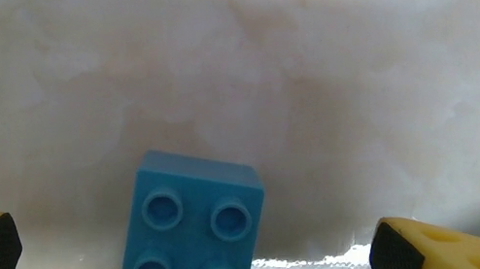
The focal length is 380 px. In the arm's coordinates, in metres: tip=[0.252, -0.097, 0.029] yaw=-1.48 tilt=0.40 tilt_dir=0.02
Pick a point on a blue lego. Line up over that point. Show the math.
Blue lego: pixel (194, 206)
Spot straight below the gripper: (193, 234)
Offset right in the image ≈ 0.001 m
Offset up in the image ≈ 0.008 m
Image right, in the arm's axes = (cos(yaw), sin(yaw)) = (cos(-1.48), sin(-1.48)) = (0.091, -0.996)
Image up, in the arm's axes = (-sin(yaw), cos(yaw)) = (0.996, 0.091)
Move = offset right × image right + offset up × image up = 0.001 × (0.091, -0.996) + 0.008 × (0.996, 0.091) = (0.008, 0.000) m
New position = tip + move = (0.252, -0.097) + (0.008, 0.000) = (0.260, -0.097) m
Length of the move = √(0.008² + 0.000²) = 0.008 m
Lined up to begin with (within 0.02 m)? 0.008 < 0.02, so yes
